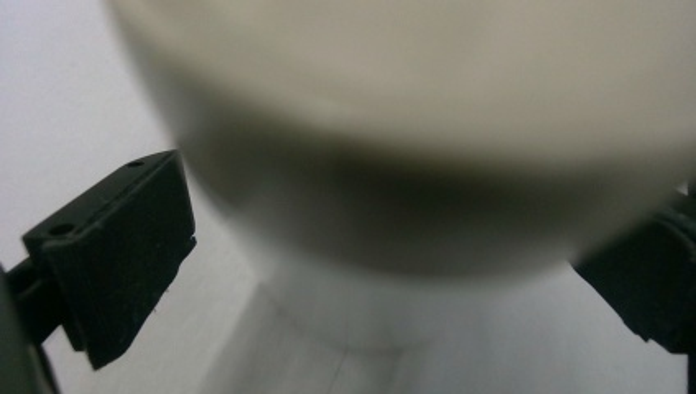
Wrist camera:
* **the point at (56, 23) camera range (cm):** 19.9
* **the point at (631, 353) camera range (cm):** 12.5
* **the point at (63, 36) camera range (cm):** 19.4
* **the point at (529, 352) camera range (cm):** 12.4
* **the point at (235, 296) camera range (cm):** 13.0
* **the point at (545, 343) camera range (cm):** 12.5
